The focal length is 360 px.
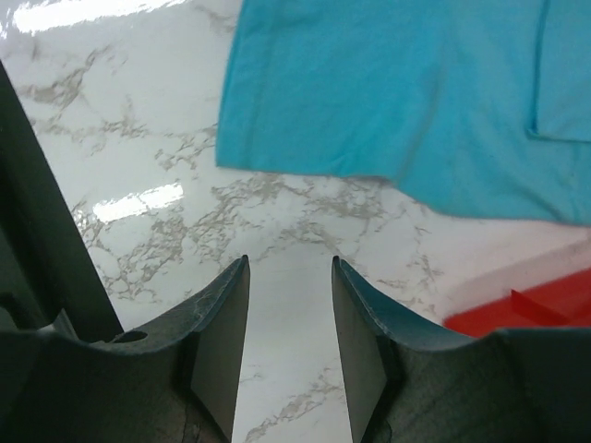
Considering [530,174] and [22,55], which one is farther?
[530,174]

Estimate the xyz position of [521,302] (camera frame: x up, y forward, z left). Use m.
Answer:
(-0.059, 0.266, -0.169)

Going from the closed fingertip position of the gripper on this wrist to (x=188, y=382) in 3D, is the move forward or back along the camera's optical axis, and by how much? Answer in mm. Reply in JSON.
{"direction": "back", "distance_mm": 83}

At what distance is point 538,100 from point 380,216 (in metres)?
0.133

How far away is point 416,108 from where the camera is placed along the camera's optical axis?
230 millimetres

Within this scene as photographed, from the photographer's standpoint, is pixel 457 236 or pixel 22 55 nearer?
pixel 22 55

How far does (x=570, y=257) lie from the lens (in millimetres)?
298

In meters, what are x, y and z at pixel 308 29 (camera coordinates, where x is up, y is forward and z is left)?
(0.112, 0.209, -0.009)

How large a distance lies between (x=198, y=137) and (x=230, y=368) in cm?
14.5

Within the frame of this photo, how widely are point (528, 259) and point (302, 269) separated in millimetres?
188

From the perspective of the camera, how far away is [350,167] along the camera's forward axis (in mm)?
230

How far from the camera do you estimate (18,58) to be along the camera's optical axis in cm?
18.4

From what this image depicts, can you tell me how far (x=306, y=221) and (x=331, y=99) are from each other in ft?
0.256

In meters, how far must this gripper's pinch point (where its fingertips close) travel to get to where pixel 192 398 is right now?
0.083

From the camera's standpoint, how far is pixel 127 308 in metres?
0.227

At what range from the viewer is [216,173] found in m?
0.219

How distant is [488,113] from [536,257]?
13.1 cm

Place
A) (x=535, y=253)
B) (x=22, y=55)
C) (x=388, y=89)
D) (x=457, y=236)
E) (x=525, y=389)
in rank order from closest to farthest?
(x=525, y=389) < (x=22, y=55) < (x=388, y=89) < (x=457, y=236) < (x=535, y=253)

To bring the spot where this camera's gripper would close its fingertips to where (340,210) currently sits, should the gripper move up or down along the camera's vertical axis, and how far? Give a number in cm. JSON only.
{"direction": "up", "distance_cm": 2.8}

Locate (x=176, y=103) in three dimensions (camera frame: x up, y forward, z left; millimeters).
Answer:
(68, 205, 67)

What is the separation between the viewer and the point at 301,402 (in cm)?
27.3

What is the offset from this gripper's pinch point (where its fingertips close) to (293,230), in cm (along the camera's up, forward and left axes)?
(1.6, 8.9, -0.1)

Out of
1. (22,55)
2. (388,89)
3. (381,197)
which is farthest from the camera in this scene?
(381,197)

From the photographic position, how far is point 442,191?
252 mm

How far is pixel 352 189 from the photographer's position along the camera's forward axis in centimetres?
24.0

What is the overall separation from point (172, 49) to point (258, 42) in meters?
0.048

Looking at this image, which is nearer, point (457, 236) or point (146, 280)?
point (146, 280)
